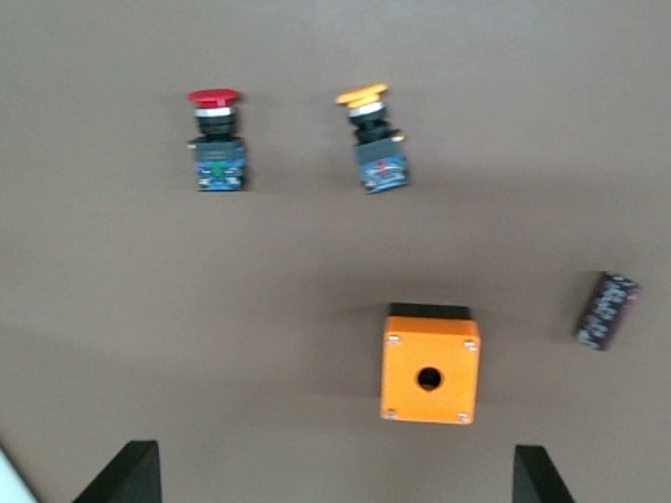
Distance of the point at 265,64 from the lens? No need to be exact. 0.48 m
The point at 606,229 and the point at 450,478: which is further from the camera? the point at 450,478
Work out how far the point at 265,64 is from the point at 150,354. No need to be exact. 0.28 m
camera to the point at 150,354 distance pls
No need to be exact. 0.57 m
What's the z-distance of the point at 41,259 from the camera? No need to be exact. 0.55 m
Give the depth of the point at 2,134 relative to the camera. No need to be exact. 0.52 m
